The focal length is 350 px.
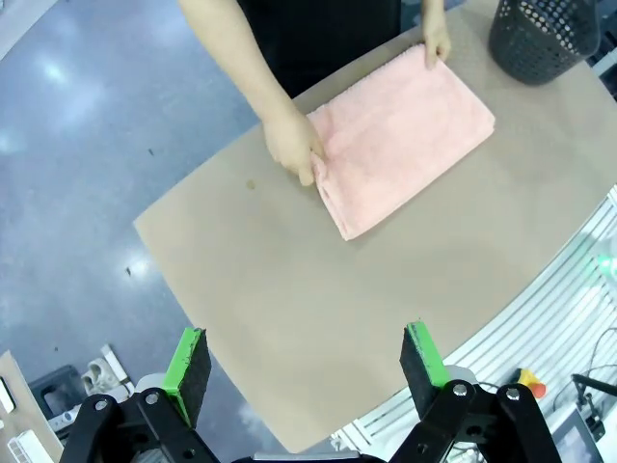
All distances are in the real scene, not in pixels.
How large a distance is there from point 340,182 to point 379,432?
595mm

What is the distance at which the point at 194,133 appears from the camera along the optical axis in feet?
5.411

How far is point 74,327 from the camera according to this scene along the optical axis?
5.270ft

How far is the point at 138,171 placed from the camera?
165.6 cm

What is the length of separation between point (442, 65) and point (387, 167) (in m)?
0.272

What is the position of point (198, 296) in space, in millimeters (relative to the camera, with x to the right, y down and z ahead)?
(-219, 118, 670)

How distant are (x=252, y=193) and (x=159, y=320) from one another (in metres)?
1.195

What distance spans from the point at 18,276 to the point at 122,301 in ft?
2.916

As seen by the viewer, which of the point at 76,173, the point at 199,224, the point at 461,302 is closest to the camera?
the point at 461,302

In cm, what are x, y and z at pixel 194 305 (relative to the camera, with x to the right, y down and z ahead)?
(-22.8, 13.6, 66.9)

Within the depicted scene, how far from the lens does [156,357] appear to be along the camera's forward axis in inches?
61.62

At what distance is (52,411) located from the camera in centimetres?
152.4

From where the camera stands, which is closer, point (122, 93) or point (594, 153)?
point (594, 153)

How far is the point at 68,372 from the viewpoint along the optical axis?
1.518m

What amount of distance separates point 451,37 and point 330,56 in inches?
11.90

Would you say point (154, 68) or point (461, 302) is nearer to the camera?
point (461, 302)

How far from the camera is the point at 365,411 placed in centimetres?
62.4

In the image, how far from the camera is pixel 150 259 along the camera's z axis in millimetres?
1608

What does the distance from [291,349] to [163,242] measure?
34.1 centimetres

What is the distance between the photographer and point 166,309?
1.582 m

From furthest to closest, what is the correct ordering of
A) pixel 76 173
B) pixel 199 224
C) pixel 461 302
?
pixel 76 173 > pixel 199 224 > pixel 461 302

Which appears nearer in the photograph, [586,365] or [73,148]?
[586,365]

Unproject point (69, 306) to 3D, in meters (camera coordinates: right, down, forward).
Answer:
(-1.333, 0.386, 1.618)
